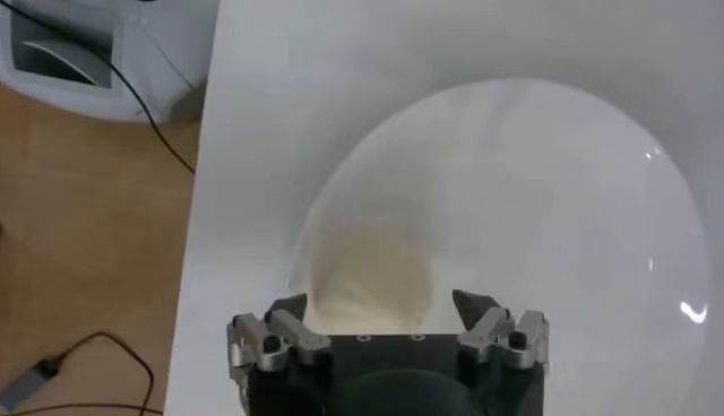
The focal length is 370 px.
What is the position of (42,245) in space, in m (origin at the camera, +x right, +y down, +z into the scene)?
(-0.837, 0.080, 0.956)

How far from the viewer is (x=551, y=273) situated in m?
0.278

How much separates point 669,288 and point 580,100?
0.158 metres

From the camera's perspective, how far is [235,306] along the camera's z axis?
0.256m

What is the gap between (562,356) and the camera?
0.936 feet

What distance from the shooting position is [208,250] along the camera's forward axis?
0.250m

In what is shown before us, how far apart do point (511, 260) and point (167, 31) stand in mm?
758

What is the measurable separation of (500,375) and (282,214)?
167 mm

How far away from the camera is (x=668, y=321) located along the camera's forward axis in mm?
279

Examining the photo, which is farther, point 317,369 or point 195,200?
point 195,200

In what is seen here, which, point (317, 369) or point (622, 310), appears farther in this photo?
point (622, 310)

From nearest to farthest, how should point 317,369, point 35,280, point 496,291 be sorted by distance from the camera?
point 317,369 → point 496,291 → point 35,280

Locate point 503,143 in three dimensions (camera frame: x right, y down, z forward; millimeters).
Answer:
(96, -50, 258)

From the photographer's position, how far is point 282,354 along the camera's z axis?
144 millimetres

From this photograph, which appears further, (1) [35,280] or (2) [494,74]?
(1) [35,280]

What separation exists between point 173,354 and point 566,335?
11.31 inches

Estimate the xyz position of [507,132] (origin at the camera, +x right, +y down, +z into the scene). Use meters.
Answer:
(0.098, -0.056, 0.254)

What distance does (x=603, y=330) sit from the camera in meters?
0.286

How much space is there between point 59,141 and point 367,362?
1134 mm

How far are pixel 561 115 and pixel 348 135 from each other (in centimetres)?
14.5

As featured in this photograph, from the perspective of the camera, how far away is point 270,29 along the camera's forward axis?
0.242 metres

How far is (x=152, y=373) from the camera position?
40.27 inches

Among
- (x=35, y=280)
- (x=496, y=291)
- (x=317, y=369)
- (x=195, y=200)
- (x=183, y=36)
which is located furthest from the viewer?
(x=35, y=280)
